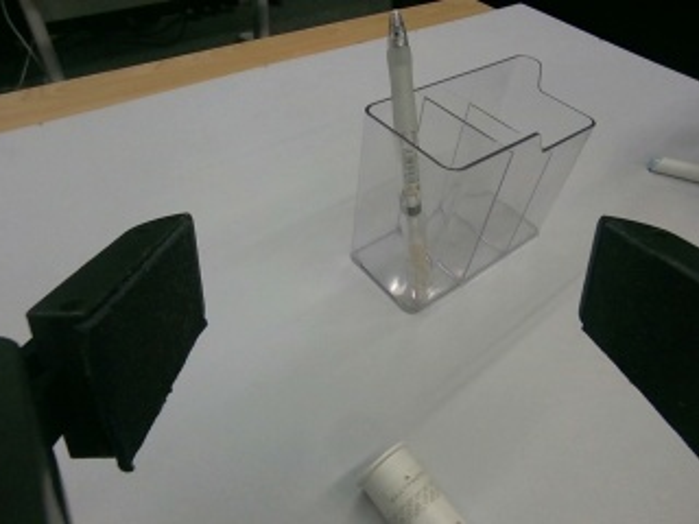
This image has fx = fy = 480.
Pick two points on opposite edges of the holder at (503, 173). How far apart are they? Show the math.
Actual span ≈ 14.7 cm
Edges: (355, 234), (559, 100)
Span in the image = √((559 - 355)² + (234 - 100)²) = 244 px
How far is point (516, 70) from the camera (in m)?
0.286
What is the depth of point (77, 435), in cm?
6.9
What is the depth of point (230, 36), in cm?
200.7
